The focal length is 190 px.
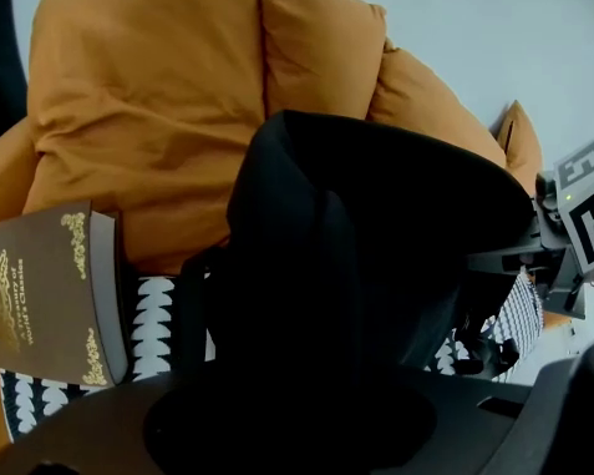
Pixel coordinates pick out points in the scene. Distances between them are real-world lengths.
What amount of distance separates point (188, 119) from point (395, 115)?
28.4 cm

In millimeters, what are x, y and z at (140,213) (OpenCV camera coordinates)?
(-156, -28, 154)

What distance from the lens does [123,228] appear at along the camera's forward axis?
14.6 cm

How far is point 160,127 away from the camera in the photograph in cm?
15.6

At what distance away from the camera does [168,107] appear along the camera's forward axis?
0.16 m

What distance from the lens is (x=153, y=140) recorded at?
157 millimetres

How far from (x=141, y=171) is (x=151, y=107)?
0.07 meters

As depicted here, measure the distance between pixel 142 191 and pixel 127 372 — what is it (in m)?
0.18

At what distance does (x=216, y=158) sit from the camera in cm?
19.9

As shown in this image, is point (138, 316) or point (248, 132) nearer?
point (138, 316)

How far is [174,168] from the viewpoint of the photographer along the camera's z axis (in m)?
0.18

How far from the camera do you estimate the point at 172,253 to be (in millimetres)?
180

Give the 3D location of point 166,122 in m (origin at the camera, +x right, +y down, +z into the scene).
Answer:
(-0.133, -0.124, 0.158)

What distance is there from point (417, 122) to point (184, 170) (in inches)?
13.15

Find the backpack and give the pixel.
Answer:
(370,257)

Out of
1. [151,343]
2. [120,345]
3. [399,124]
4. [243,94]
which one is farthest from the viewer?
[399,124]

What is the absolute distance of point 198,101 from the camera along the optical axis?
0.17 meters
